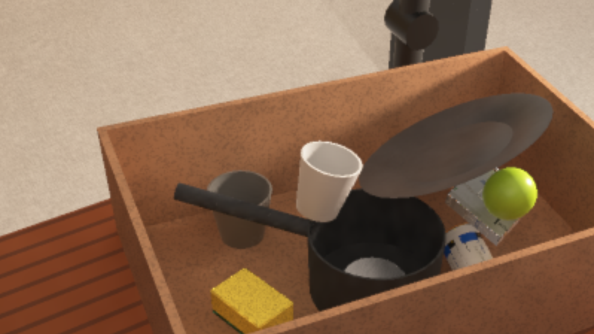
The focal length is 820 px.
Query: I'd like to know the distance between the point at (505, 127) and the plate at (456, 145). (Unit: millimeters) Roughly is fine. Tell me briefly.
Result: They're about 69 mm apart.
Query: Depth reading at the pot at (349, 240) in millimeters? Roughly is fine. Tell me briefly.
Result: Estimated at 1108 mm.
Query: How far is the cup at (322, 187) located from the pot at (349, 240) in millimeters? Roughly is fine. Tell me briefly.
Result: Estimated: 165 mm.
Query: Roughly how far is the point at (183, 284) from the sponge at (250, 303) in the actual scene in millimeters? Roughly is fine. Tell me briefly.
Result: Around 122 mm, point to point.
